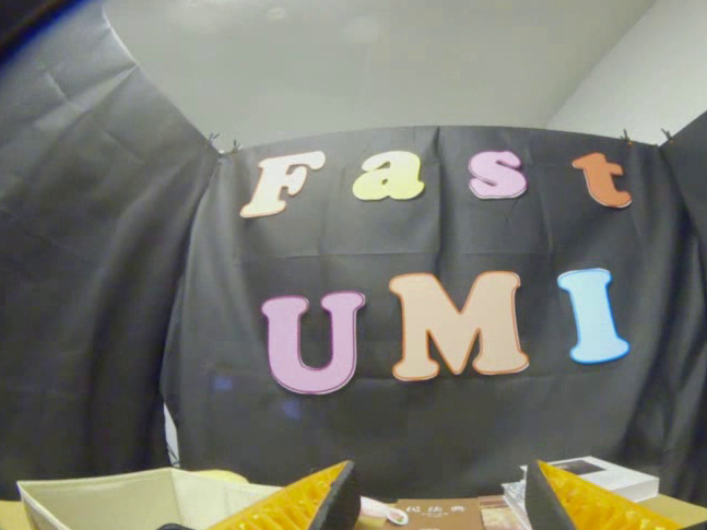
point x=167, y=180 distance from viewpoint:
1122 millimeters
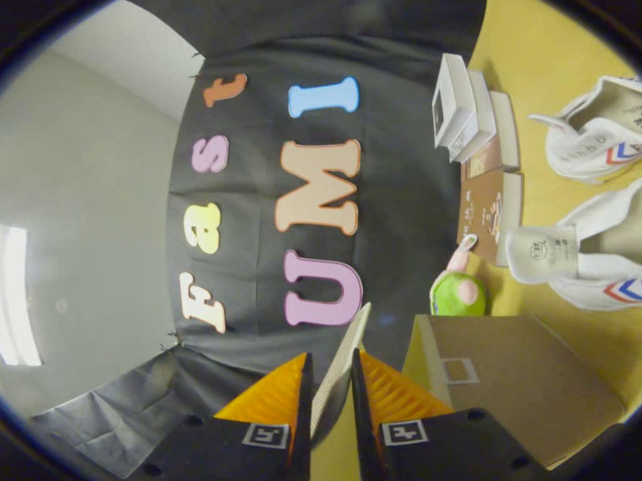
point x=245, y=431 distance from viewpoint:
57 millimeters
